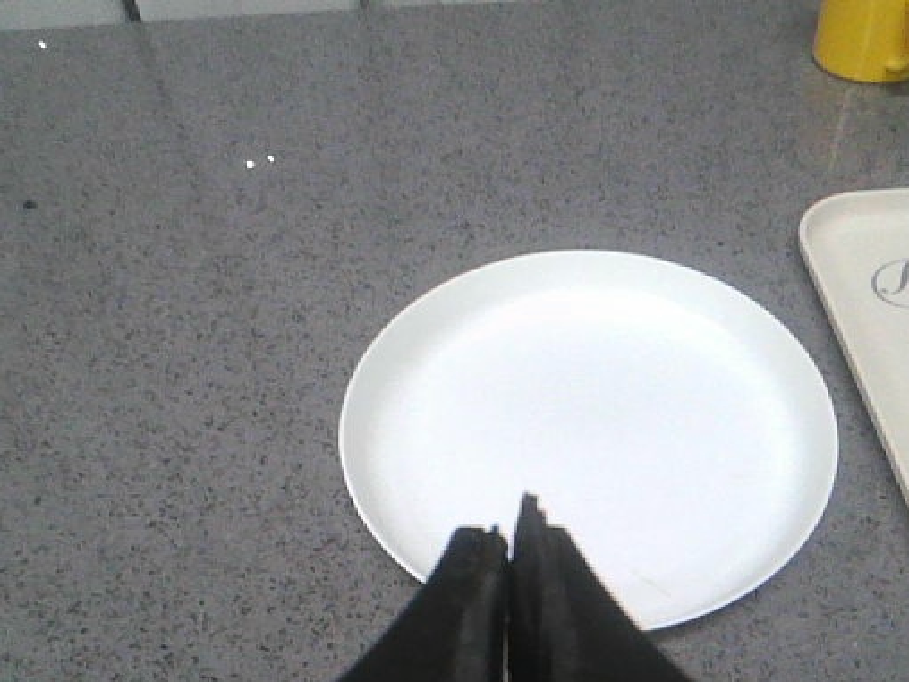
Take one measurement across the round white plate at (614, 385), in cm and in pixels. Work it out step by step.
Physical size ≈ 18.5 cm
Opposite edges: (351, 378), (832, 483)
Apparent size = √((832 − 351)² + (483 − 378)²) = 492 px
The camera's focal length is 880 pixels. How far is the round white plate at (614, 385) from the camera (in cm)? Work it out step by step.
Distance from the camera = focal length × physical size / apparent size = 880 × 18.5 / 492 = 33.1 cm
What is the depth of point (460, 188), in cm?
46.8
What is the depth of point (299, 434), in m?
0.359
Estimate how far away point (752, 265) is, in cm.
41.4
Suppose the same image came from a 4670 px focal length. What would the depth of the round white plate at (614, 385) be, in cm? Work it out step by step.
Distance from the camera = focal length × physical size / apparent size = 4670 × 18.5 / 492 = 175.6 cm
